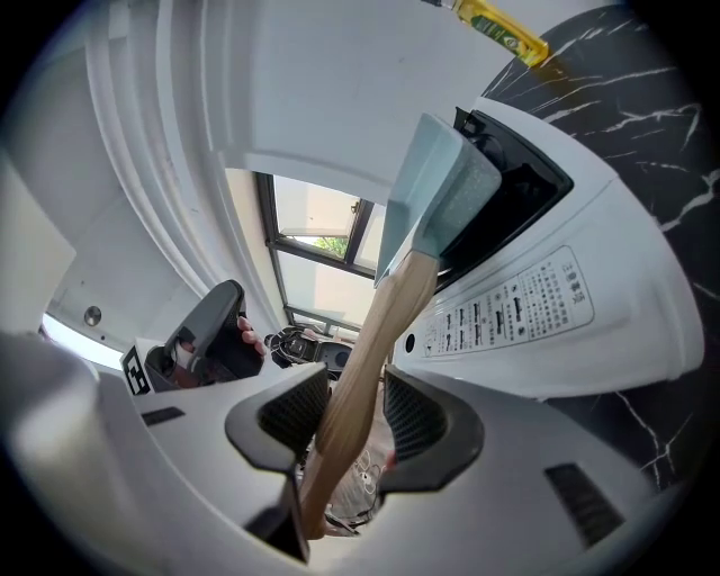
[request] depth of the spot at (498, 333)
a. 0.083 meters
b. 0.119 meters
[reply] a
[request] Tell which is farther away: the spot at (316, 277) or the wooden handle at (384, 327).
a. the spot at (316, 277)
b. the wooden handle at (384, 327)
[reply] a
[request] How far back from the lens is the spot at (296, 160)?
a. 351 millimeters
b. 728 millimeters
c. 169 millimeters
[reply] b
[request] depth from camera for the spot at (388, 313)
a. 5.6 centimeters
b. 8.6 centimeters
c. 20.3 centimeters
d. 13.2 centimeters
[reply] b
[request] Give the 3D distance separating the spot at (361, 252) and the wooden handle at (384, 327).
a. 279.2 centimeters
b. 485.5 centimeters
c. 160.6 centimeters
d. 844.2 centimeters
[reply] c
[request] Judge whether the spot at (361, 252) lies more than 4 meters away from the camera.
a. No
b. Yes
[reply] a
